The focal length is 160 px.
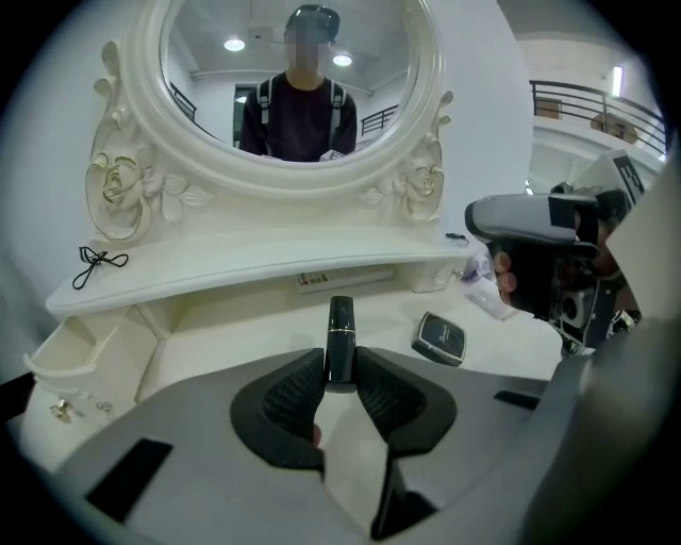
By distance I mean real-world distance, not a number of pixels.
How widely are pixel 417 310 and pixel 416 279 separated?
0.058 m

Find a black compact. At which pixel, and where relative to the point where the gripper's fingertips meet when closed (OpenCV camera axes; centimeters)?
(438,337), offset (11.7, 3.1, 6.3)

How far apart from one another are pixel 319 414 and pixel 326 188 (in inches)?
10.61

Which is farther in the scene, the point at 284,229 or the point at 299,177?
the point at 284,229

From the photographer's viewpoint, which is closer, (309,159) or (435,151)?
(309,159)

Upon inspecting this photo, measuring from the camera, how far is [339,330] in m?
0.112

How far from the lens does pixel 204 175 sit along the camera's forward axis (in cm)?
14.8

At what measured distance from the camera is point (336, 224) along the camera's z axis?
0.276 m

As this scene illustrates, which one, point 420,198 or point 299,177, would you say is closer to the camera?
point 299,177

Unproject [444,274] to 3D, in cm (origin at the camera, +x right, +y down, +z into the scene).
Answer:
(20.0, 0.8, 27.3)

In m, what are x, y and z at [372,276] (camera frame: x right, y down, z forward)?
(0.064, 0.011, 0.295)

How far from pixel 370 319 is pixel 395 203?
227 millimetres

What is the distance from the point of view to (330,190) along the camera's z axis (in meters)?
0.226

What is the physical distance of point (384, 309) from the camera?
0.241m

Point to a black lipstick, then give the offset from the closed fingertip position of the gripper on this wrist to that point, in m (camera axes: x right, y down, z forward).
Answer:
[341,335], offset (-0.006, -0.007, -0.002)

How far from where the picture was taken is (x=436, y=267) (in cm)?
25.9

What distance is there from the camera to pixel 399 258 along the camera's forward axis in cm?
19.9

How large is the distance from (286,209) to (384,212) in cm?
18.4

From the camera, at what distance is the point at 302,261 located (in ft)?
0.516
